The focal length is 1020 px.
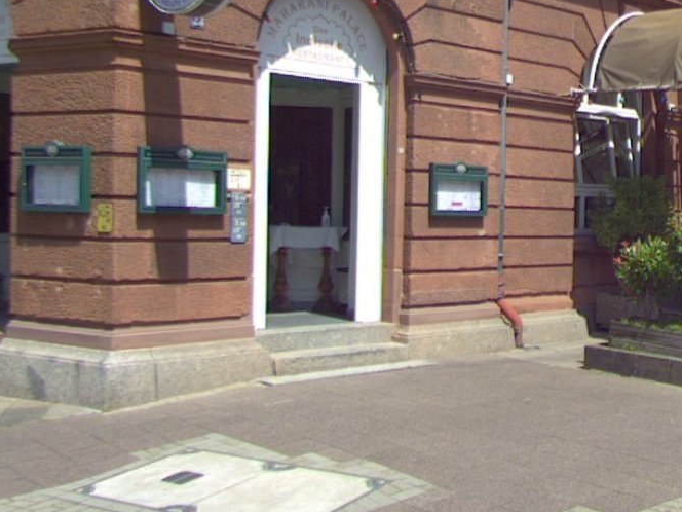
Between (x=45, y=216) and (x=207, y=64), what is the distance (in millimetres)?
1693

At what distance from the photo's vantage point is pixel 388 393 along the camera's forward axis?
8027 millimetres

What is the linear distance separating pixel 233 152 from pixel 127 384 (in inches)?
76.6

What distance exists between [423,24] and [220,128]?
2374 mm

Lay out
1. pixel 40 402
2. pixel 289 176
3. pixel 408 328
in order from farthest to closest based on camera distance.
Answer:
pixel 289 176 → pixel 408 328 → pixel 40 402

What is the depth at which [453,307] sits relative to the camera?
33.2 ft

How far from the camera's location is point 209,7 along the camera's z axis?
8.46 metres

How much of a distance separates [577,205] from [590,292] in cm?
101

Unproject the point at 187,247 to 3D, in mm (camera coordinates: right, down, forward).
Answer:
(-1170, -69, 8434)

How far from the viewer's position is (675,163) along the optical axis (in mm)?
12486

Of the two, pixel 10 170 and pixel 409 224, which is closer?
pixel 10 170

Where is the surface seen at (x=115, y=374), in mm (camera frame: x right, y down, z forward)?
(-1615, 836, 8018)

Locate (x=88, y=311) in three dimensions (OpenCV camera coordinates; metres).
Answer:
(-1.86, 0.39, 8.27)

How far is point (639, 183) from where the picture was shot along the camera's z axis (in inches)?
454

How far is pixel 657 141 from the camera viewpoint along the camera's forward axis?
40.8ft

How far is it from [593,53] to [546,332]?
377 centimetres

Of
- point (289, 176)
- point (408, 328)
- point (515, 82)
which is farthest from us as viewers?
point (289, 176)

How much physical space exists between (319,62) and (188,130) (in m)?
1.67

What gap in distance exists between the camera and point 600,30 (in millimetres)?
11438

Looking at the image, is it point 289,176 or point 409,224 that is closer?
point 409,224

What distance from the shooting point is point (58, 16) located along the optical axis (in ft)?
27.5

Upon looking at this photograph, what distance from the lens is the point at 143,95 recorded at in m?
8.15

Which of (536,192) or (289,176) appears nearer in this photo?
(536,192)
